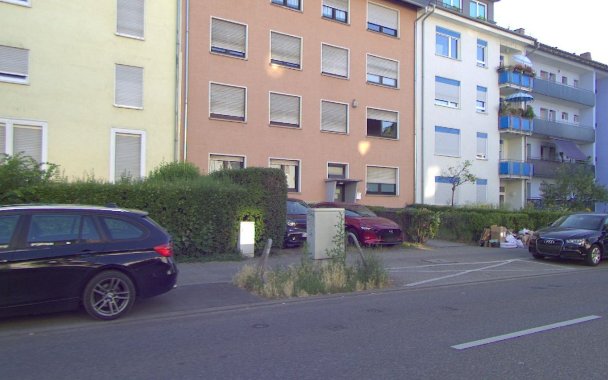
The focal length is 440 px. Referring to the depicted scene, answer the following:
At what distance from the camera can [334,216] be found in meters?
9.14

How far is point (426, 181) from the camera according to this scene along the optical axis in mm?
25910

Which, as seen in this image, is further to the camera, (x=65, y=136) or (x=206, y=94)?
(x=206, y=94)

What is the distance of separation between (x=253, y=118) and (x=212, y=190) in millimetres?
9703

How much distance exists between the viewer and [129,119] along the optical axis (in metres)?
17.0

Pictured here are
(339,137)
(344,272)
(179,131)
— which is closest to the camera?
(344,272)

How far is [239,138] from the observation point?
64.2 ft

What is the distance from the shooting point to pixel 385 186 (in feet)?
80.6

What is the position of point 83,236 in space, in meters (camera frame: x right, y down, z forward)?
(-2.86, 0.58, 5.58)

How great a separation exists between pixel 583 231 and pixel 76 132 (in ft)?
55.1

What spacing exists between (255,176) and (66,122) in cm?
888

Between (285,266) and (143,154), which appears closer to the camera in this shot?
(285,266)

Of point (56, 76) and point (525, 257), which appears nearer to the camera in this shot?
point (525, 257)

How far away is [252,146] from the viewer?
19.9m

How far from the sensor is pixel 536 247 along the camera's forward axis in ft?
42.8

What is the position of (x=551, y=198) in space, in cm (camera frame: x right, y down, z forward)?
(1282, 43, 2336)

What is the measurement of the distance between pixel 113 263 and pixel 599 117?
4220cm

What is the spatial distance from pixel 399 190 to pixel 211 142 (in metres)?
11.3

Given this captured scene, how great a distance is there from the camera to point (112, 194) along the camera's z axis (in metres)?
9.78

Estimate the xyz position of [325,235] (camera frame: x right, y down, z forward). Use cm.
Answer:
(44, 91, 900)

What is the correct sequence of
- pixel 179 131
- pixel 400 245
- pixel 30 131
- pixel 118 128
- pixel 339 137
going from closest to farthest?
pixel 400 245 < pixel 30 131 < pixel 118 128 < pixel 179 131 < pixel 339 137

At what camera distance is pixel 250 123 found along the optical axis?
1992cm

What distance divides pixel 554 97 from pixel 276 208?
3074 centimetres
